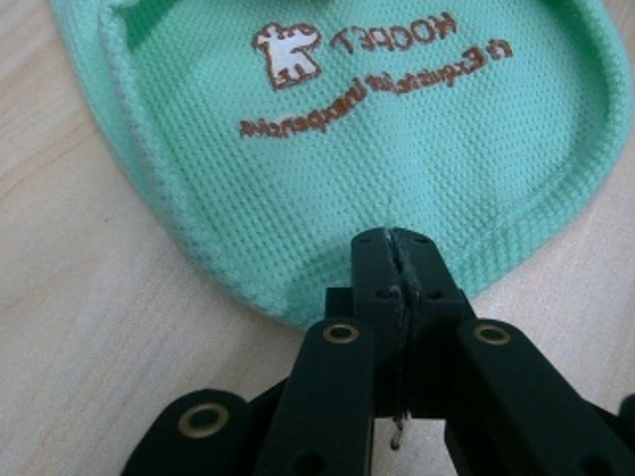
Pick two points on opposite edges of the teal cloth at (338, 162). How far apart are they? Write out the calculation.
Physical size: about 14.1 cm
Opposite edges: (122, 162), (612, 162)
Size in the image = 612 - 122 = 490 px
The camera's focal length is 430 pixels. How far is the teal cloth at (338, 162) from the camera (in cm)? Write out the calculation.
Distance = focal length * physical size / size in the image = 430 * 14.1 / 490 = 12.4 cm
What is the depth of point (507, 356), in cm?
6.4
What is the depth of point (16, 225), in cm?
10.7
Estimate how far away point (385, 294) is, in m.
0.078
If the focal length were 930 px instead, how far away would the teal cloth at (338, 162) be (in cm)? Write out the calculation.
Distance = focal length * physical size / size in the image = 930 * 14.1 / 490 = 26.8 cm
